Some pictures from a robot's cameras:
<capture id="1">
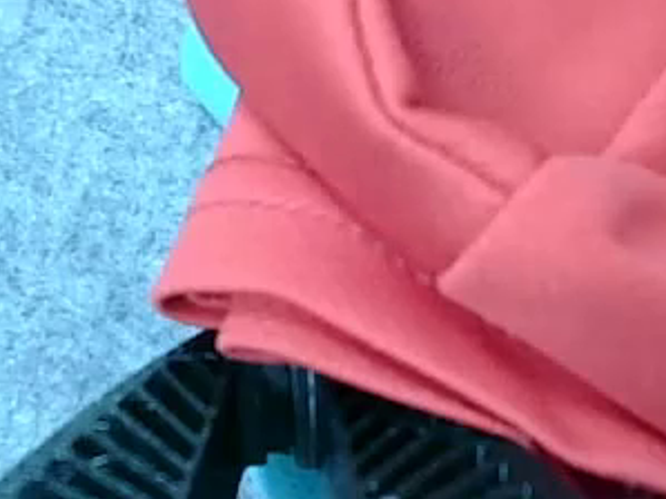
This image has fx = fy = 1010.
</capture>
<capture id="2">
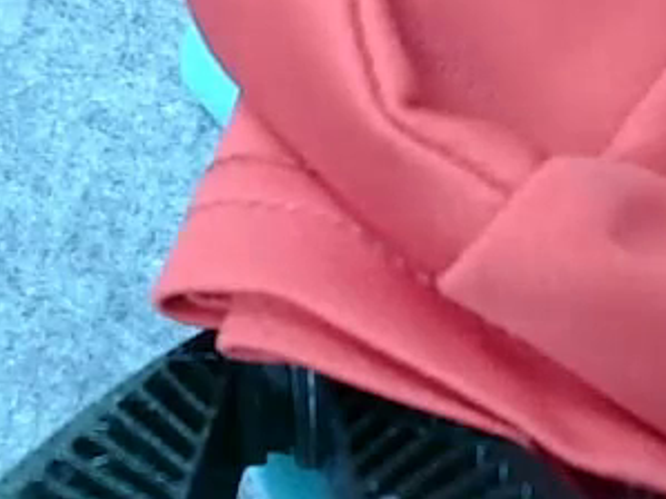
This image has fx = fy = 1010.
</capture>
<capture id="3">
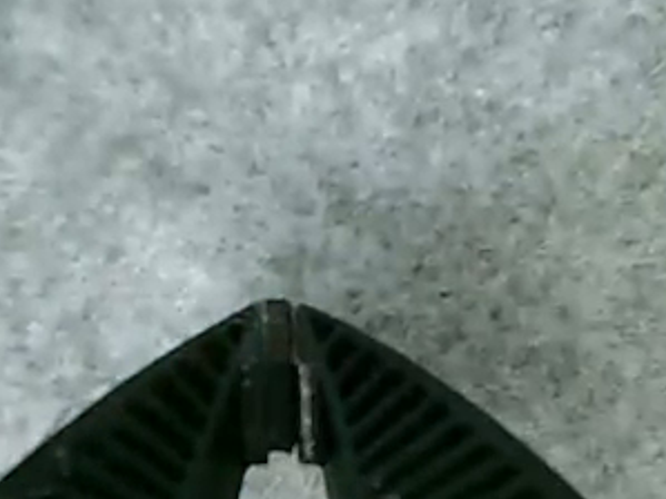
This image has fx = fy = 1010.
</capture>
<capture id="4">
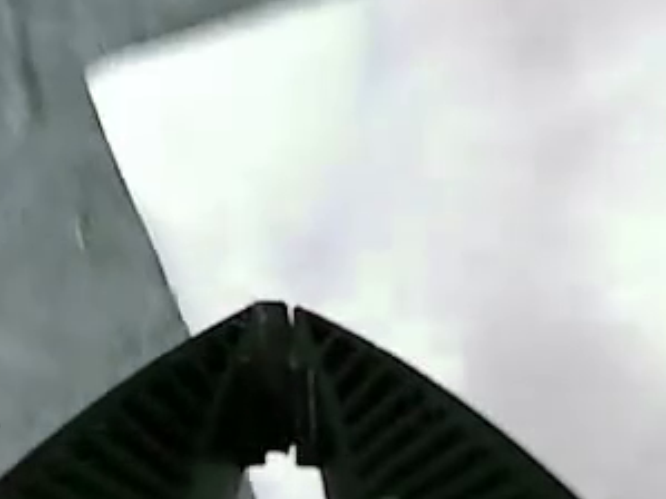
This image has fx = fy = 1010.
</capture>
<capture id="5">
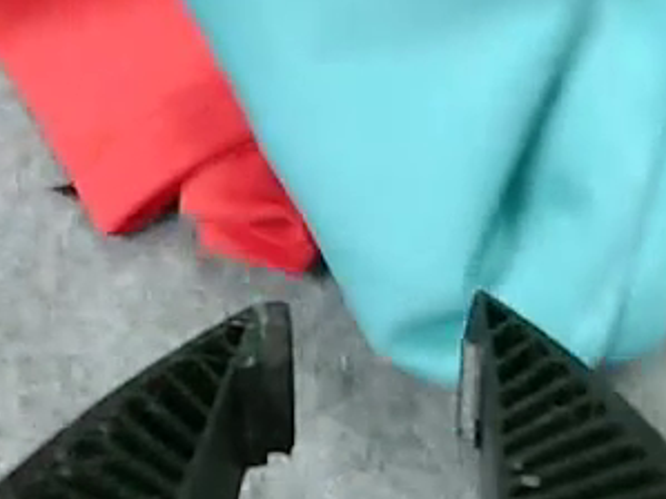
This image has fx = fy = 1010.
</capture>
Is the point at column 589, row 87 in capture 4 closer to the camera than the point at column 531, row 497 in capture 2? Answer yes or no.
no
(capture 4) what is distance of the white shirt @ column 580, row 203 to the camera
approximately 23.3 cm
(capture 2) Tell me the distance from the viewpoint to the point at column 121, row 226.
approximately 16.1 cm
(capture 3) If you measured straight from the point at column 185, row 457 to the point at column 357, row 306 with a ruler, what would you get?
approximately 4.7 cm
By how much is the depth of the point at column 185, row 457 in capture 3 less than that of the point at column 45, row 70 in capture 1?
6.3 cm
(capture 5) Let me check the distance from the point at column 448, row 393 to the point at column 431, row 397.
approximately 0.4 cm
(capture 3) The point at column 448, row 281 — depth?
approximately 14.6 cm
